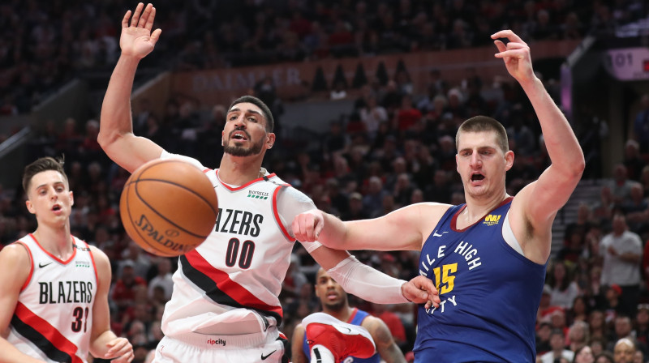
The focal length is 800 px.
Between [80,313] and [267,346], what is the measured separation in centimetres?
148

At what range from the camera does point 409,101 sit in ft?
53.7

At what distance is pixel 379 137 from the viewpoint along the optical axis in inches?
621

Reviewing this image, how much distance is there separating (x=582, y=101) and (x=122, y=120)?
13.6 meters

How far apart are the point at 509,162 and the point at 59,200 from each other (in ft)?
10.3

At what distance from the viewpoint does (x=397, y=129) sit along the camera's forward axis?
52.4 feet

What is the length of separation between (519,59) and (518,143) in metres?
10.7

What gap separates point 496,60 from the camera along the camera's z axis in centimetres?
1817

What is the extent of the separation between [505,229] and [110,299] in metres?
10.2

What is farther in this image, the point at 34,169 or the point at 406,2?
the point at 406,2

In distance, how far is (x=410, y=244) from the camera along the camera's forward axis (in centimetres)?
482

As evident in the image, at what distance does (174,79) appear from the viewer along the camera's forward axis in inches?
837

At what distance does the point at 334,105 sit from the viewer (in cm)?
1889

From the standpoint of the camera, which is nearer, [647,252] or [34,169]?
[34,169]

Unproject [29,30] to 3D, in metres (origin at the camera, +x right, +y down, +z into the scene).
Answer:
(-8.47, -4.35, 23.09)

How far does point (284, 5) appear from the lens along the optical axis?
2216 centimetres

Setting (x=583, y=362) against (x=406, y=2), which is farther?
(x=406, y=2)

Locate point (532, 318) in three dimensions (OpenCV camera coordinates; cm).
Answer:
(108, 71, 418)

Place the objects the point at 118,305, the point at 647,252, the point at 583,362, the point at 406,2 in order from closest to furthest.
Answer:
the point at 583,362
the point at 647,252
the point at 118,305
the point at 406,2

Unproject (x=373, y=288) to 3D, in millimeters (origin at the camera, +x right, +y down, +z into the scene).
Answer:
(304, 661, 4980)

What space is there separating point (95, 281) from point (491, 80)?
13832mm

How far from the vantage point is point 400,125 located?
16.1 meters

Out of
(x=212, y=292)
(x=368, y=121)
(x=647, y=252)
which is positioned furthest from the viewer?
(x=368, y=121)
